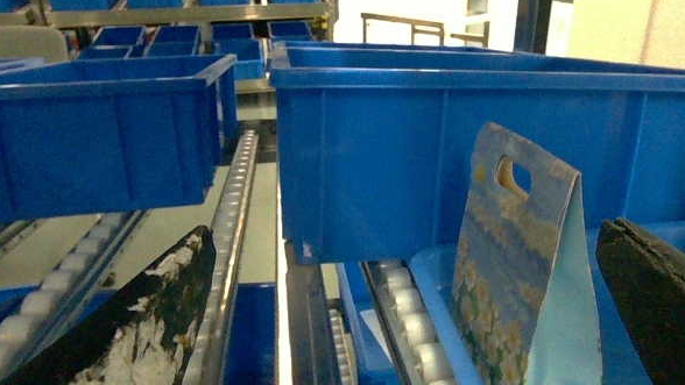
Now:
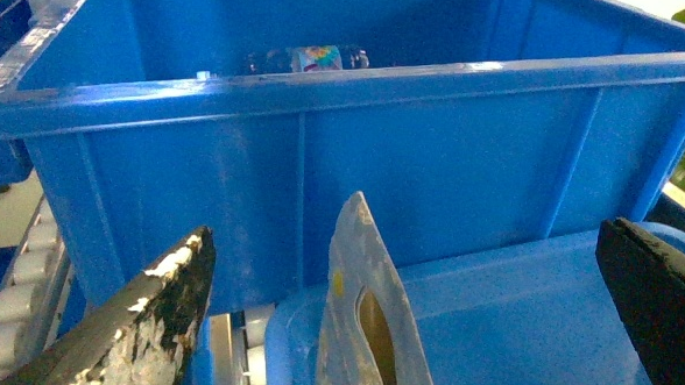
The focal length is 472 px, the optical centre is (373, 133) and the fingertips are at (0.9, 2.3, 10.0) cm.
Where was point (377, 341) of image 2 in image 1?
[513, 183]
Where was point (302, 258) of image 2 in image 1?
[436, 215]
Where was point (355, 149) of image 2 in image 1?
[477, 124]
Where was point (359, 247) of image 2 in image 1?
[494, 140]
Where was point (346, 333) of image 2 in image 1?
[488, 196]
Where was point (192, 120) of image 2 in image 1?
[384, 87]
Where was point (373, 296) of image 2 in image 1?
[508, 157]
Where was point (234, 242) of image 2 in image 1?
[390, 195]
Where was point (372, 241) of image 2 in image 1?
[503, 132]
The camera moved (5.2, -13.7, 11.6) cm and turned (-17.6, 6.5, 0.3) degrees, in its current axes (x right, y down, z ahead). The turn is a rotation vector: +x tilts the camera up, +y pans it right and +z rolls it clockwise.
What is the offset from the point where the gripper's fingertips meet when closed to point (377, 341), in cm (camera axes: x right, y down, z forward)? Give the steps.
Match in image 1: (513, 183)
Lens distortion: small
Corrected for the turn = (513, 183) rotated by (17.6, -6.5, -0.3) degrees = (458, 36)
Shift in y = 36 - 341 = -305 px
Pixels from centre = 36 - 133 = -97 px
Depth = (focal length × move down - pixels from centre × move ahead) / shift = (472 × (-13.7) - (-97) × 11.6) / (-305) = (-6466.4 - (-1125.2)) / (-305) = -5341.2 / (-305) = 17.5 cm
Right of the camera = (x - centre x) × depth / focal length = (377 - 373) × 17.5 / 472 = 0.1 cm
Down from the camera = (y - centre y) × depth / focal length = (341 - 133) × 17.5 / 472 = 7.7 cm
Offset = (right, down, depth) - fingertips = (0.1, 7.7, 17.5) - (0.9, 2.3, 10.0) = (-0.8, 5.4, 7.5) cm
Between the fingers? no
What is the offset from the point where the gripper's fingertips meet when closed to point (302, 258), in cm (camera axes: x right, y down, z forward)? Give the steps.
Match in image 1: (436, 215)
Lens distortion: small
Corrected for the turn = (436, 215) rotated by (17.6, -6.5, -0.3) degrees = (382, 68)
Shift in y = 68 - 258 = -190 px
Pixels from centre = 68 - 133 = -65 px
Depth = (focal length × move down - pixels from centre × move ahead) / shift = (472 × (-13.7) - (-65) × 11.6) / (-190) = (-6466.4 - (-754)) / (-190) = -5712.4 / (-190) = 30.1 cm
Right of the camera = (x - centre x) × depth / focal length = (302 - 373) × 30.1 / 472 = -4.5 cm
Down from the camera = (y - centre y) × depth / focal length = (258 - 133) × 30.1 / 472 = 8.0 cm
Offset = (right, down, depth) - fingertips = (-4.5, 8.0, 30.1) - (0.9, 2.3, 10.0) = (-5.4, 5.7, 20.1) cm
Between the fingers? no
